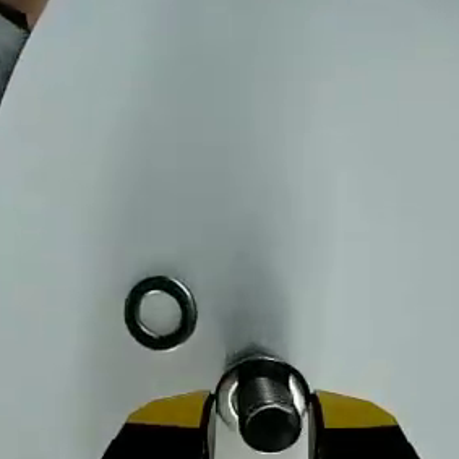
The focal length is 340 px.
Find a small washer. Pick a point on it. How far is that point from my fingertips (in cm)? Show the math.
Where the fingertips would meet: at (278, 384), depth ≈ 12.8 cm
Small washer: at (158, 286), depth ≈ 16.2 cm
Forward = object depth - fingertip depth = 16.2 - 12.8 = 3.4 cm
Right of the fingertips ≈ -5.6 cm
Down from the fingertips ≈ -3.5 cm
Total distance = √(forward² + right² + down²) = √(3.4² + (-5.6)² + (-3.5)²) = 7.4 cm
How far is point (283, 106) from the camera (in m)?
0.181
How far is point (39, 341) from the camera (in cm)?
15.5
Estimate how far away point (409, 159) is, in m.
0.182
